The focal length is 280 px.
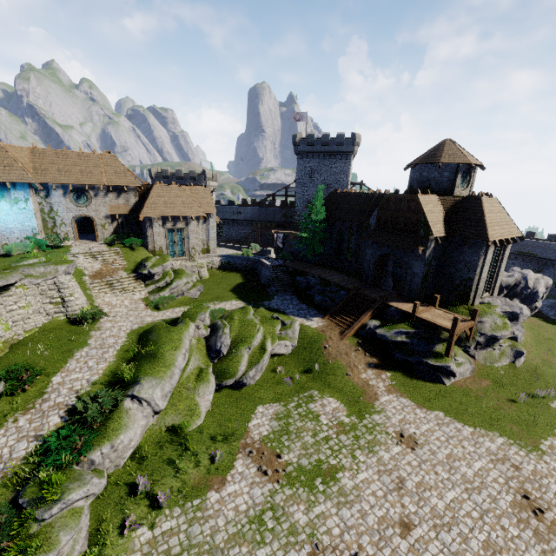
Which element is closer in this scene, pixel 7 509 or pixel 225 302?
pixel 7 509

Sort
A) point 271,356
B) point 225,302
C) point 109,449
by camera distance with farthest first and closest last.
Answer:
point 225,302, point 271,356, point 109,449

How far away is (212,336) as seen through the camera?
20578mm

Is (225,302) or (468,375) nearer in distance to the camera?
(468,375)

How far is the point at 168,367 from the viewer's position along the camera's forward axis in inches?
617

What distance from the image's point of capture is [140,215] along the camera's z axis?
2912 centimetres

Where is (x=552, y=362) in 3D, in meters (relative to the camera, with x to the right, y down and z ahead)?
(22.77, 7.04, 23.09)

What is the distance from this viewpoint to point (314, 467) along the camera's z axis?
45.2ft

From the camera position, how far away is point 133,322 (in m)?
21.7

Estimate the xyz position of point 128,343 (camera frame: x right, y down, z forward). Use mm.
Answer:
(-9990, 4372, 18531)

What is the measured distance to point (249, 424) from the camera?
1614 centimetres

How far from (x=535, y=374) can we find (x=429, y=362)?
919 cm

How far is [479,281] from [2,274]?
35046mm

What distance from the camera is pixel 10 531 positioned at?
9.10 m

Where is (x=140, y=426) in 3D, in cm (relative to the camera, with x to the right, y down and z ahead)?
(-683, 739, 1379)

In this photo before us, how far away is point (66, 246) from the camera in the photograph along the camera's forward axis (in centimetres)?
2833

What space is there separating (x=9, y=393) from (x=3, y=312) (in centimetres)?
644

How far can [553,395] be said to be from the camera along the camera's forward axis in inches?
755

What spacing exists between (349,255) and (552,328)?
2225 centimetres

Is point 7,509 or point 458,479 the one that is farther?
point 458,479

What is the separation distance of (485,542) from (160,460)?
14.1m

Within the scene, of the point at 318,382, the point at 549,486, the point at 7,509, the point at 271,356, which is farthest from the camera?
the point at 271,356

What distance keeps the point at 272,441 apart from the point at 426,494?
7.58 metres
